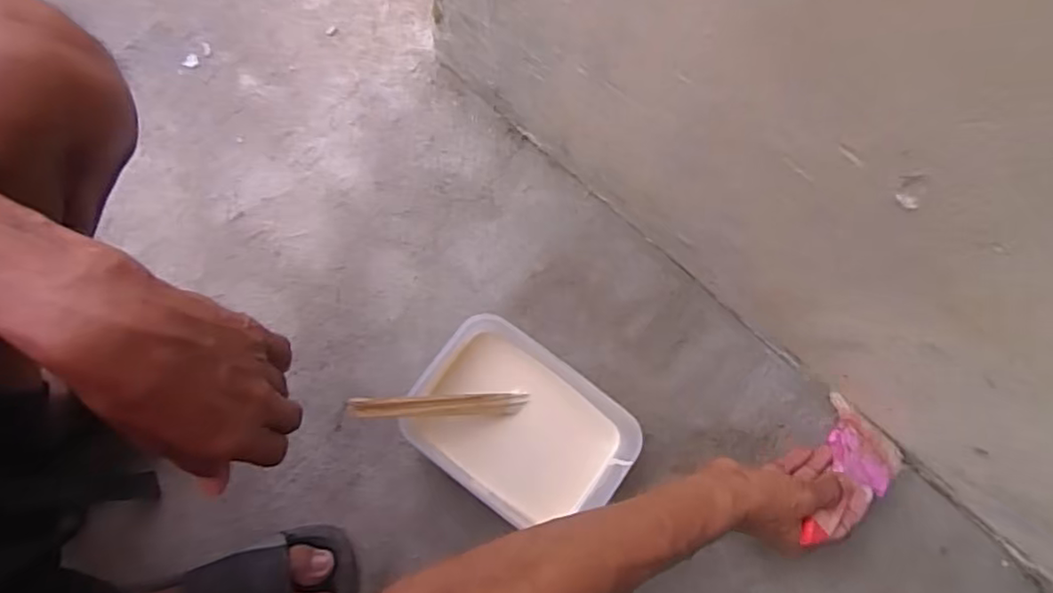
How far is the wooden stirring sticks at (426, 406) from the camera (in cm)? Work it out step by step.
Endpoints: (345, 408), (527, 402)
True size ≈ 16.3 cm
Size in pixels = √((527 − 345)² + (408 − 402)²) = 182 px
Focal length ≈ 600 px
Depth = focal length × true size ÷ size in pixels = 600 × 16.3 ÷ 182 = 53.7 cm
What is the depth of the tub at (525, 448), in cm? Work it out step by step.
Endpoints: (433, 359), (611, 497)
True size ≈ 21.5 cm
Size in pixels = √((611 − 433)² + (497 − 359)²) = 225 px
Depth = focal length × true size ÷ size in pixels = 600 × 21.5 ÷ 225 = 57.3 cm
